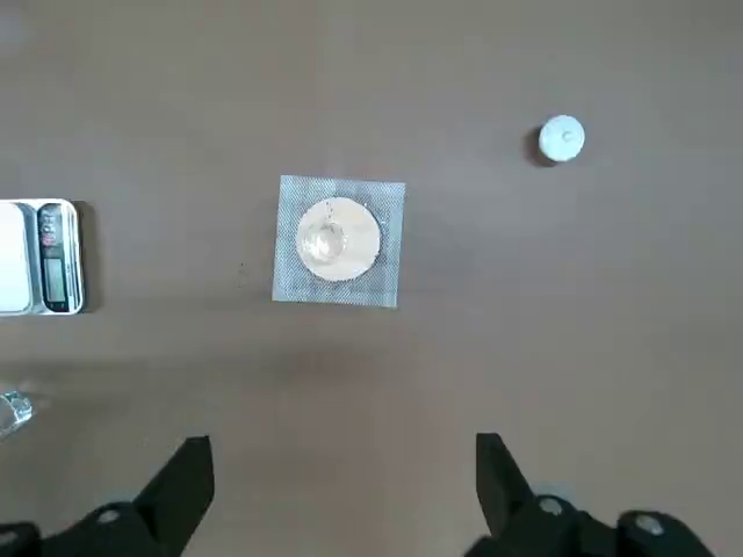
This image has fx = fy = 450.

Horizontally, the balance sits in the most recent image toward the left.
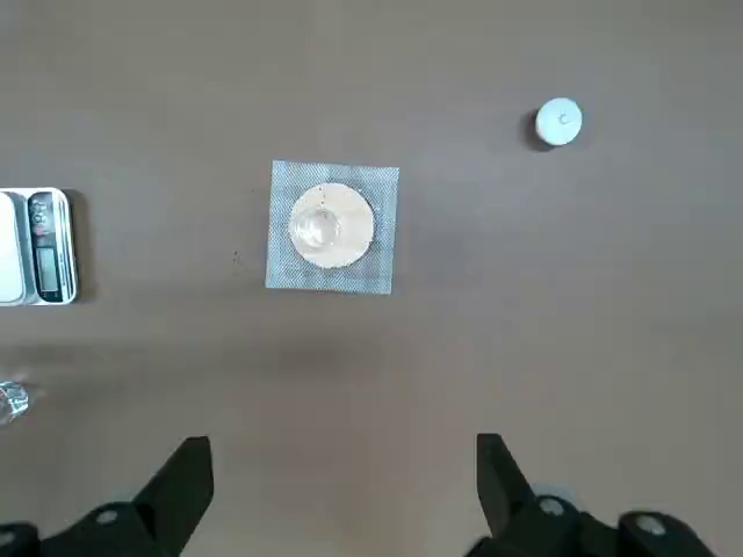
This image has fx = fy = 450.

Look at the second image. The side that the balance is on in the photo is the left.
